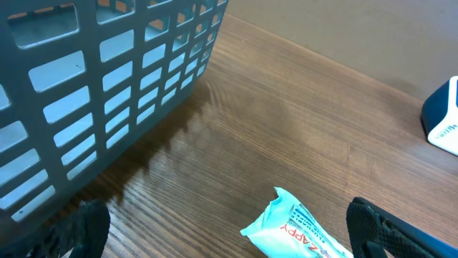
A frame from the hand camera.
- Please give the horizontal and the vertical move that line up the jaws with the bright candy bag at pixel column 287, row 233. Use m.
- right 0.048 m and down 0.088 m
